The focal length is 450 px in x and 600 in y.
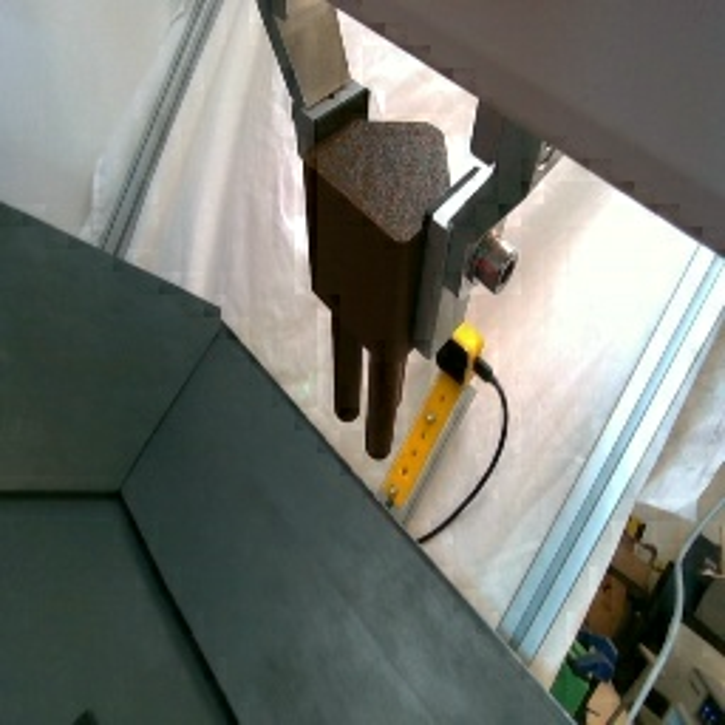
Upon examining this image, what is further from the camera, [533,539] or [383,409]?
[533,539]

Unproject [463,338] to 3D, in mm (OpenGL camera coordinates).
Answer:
(120, 22, -488)

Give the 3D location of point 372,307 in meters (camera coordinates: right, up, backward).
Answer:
(0.005, 0.013, -0.132)

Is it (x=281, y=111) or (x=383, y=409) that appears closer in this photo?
(x=383, y=409)

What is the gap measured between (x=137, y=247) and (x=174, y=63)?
0.982 ft

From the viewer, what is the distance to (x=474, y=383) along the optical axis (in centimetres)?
55.5

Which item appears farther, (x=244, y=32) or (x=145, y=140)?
(x=145, y=140)

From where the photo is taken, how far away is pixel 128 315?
0.519 meters

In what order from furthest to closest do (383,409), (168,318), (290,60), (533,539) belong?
(168,318), (533,539), (383,409), (290,60)

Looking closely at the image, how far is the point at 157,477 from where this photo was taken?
494 millimetres

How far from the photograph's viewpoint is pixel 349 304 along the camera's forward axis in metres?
0.138

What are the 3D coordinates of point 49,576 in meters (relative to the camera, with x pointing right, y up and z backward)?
(-0.256, -0.133, -0.369)

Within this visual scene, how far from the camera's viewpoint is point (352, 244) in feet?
0.418

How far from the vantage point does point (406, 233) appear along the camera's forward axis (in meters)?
0.116

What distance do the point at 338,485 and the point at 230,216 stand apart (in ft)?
1.475

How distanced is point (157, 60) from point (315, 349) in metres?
0.639

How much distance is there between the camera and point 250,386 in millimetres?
576

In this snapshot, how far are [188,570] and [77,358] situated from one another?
0.204 m

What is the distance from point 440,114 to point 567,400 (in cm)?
35.4

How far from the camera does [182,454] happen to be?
1.680ft

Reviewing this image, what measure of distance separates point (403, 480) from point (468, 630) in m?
0.153

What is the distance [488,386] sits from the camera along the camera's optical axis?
0.552m

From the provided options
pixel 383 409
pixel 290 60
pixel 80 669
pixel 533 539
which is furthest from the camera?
pixel 533 539
